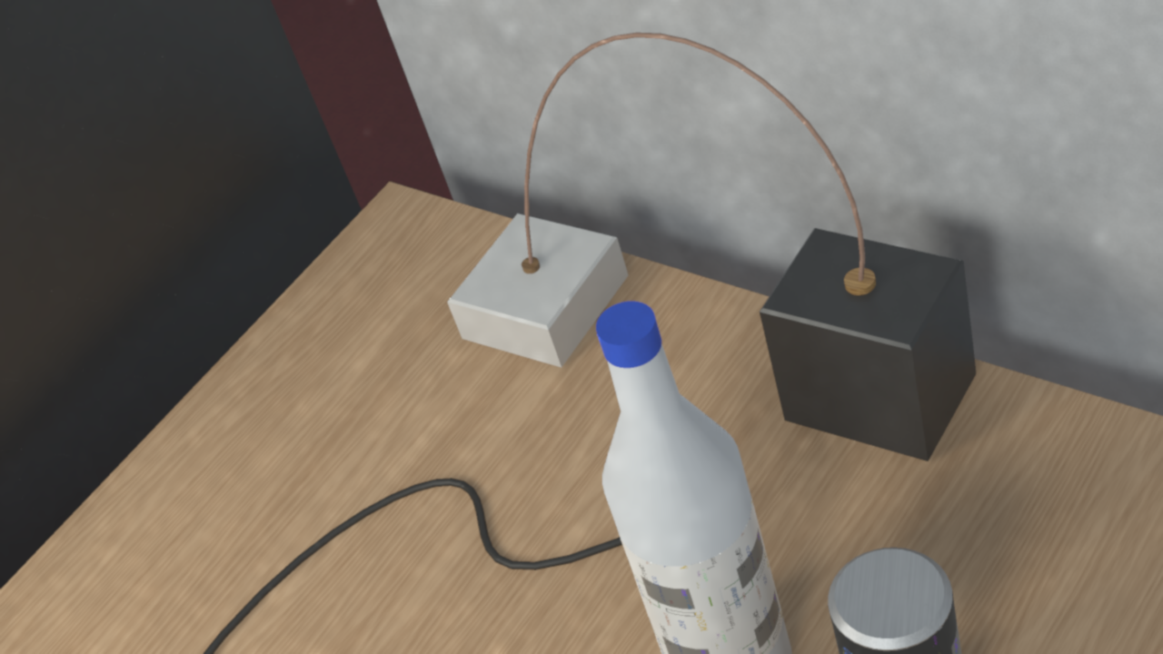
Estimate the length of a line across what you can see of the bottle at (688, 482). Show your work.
True span ≈ 7.3 cm
Edge pixels: (609, 504), (742, 468)
Span in pixels = √((742 − 609)² + (504 − 468)²) = 138 px
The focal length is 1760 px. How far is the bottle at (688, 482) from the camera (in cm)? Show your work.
Distance from the camera = focal length × true span / span in pixels = 1760 × 7.3 / 138 = 93.1 cm
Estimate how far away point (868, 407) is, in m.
1.14
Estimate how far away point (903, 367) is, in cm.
108.8
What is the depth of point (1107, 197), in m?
1.12
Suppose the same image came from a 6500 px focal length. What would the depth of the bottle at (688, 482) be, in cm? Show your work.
Distance from the camera = focal length × true span / span in pixels = 6500 × 7.3 / 138 = 343.8 cm
